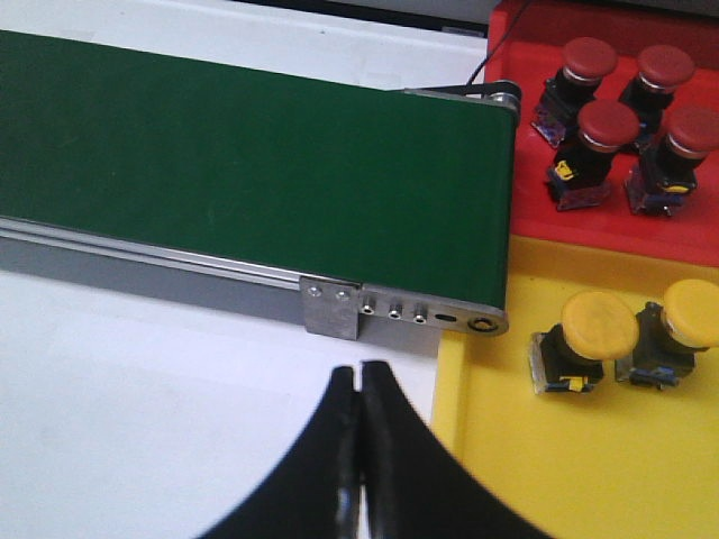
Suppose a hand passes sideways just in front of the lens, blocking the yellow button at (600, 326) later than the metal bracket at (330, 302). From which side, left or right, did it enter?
left

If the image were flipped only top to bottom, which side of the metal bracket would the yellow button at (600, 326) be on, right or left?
right

